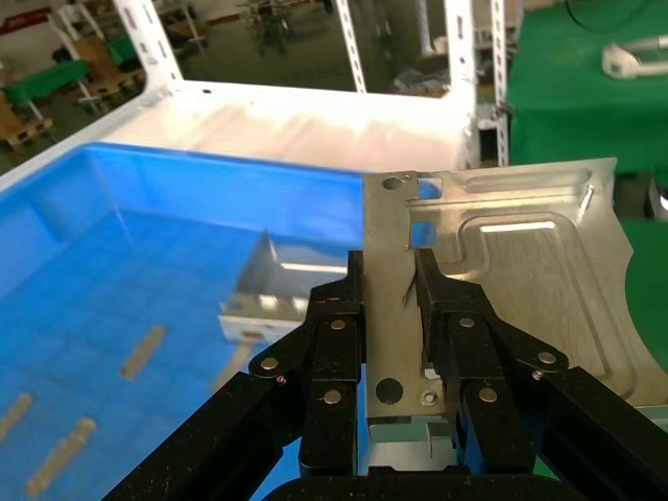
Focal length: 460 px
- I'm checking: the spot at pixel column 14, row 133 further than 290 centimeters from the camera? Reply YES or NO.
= YES
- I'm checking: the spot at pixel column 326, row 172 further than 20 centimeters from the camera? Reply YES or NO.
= YES
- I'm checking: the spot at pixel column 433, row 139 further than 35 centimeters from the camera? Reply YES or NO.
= YES
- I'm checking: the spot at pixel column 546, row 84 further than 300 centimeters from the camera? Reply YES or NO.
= NO
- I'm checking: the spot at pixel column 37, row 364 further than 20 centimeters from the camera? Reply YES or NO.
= YES
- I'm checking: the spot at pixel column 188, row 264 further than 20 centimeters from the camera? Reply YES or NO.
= YES
